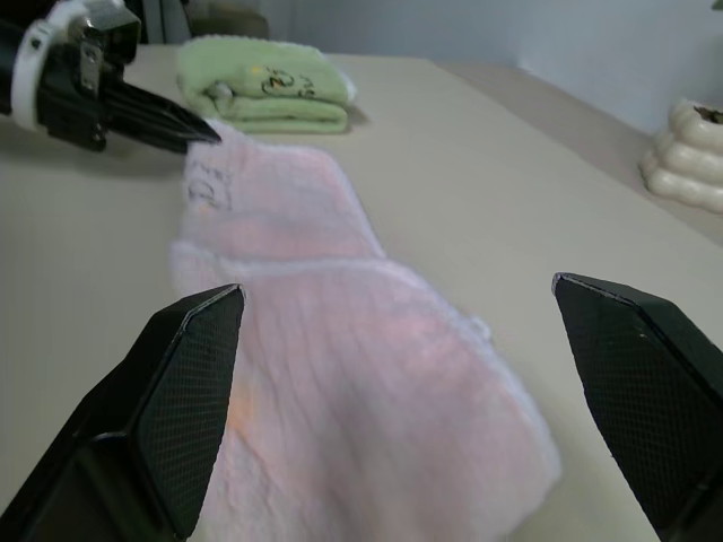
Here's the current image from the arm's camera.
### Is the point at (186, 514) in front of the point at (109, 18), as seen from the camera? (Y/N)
Y.

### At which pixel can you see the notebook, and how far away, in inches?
I'd need a view that shows the notebook, and this one doesn't.

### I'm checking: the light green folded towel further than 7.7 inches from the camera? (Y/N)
Y.

